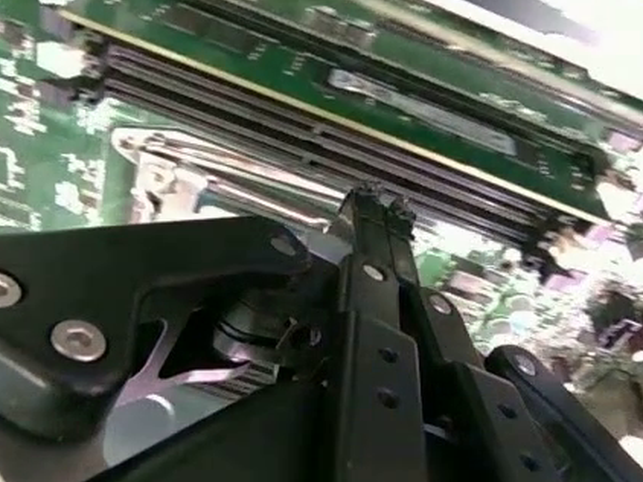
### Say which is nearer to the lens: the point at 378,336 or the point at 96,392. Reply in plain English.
Out of the point at 378,336 and the point at 96,392, closest to the camera is the point at 96,392.

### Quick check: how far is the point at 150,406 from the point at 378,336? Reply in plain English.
The point at 150,406 and the point at 378,336 are 191 mm apart.

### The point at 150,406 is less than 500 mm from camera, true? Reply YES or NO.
YES

